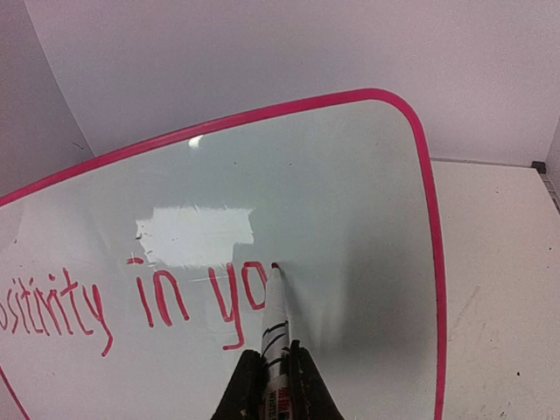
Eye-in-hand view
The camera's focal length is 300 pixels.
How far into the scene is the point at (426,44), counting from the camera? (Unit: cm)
37.4 cm
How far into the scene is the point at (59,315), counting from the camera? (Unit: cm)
14.9 cm
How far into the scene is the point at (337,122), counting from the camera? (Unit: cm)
12.8 cm
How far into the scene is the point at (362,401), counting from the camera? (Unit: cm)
14.0 cm
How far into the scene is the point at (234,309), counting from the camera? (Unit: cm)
14.2 cm
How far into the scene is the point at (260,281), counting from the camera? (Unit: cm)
13.9 cm
